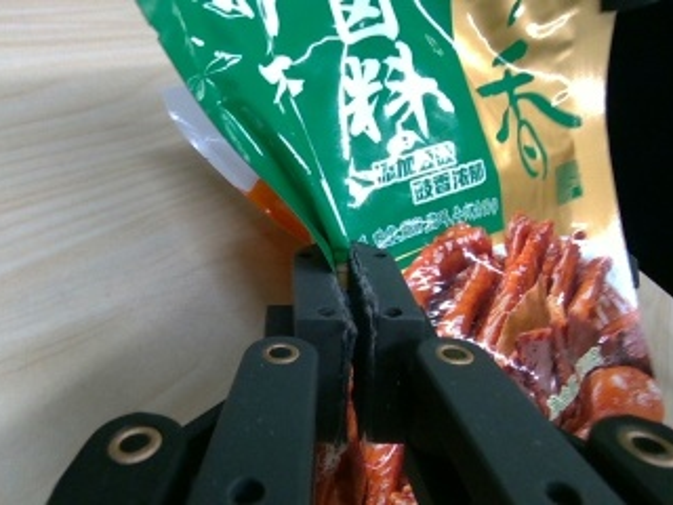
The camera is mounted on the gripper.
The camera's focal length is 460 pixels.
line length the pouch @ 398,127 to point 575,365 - 7.5 cm
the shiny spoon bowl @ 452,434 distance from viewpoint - not in the image
